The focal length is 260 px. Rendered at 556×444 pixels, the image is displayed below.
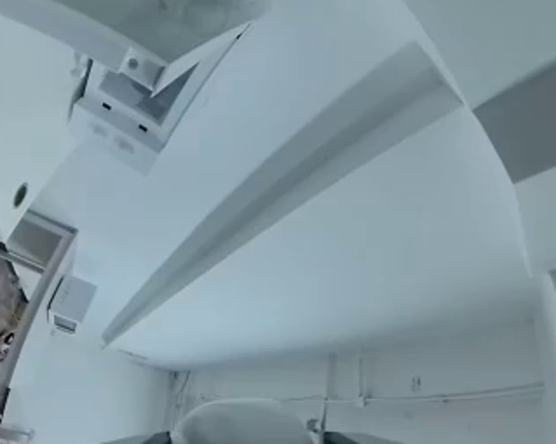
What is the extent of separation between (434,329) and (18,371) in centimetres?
254.2

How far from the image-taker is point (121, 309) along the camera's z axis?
2300 millimetres

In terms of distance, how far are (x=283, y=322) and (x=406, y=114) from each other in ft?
4.72

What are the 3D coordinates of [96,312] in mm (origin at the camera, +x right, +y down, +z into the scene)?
(-2109, 942, 2502)

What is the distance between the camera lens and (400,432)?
4.719ft

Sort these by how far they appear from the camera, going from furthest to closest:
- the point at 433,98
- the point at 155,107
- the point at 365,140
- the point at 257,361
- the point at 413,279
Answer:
the point at 257,361 > the point at 413,279 > the point at 365,140 > the point at 433,98 > the point at 155,107

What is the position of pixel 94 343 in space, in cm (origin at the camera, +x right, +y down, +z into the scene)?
(-305.3, 185.8, 340.4)

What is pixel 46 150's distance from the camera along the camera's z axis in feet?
1.65

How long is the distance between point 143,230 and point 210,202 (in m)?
0.47

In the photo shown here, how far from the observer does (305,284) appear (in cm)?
131.2

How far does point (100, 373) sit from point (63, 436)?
1214mm

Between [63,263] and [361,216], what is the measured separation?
5.365 ft

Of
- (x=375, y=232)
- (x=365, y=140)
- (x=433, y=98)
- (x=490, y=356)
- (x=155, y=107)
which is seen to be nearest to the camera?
(x=155, y=107)

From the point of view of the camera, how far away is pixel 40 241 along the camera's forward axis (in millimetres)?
1453

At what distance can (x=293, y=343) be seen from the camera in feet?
6.81

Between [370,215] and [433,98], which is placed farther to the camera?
[370,215]

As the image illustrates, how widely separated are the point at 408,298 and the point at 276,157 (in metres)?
0.99

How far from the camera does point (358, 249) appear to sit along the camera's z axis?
1061 mm

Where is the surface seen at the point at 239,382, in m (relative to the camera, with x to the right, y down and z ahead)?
(-0.469, 1.999, 2.851)

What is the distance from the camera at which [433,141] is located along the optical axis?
0.69 m

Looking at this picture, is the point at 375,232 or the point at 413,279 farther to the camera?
the point at 413,279

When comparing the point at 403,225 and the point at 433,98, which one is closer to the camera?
the point at 433,98

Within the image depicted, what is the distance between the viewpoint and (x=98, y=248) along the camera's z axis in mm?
1494
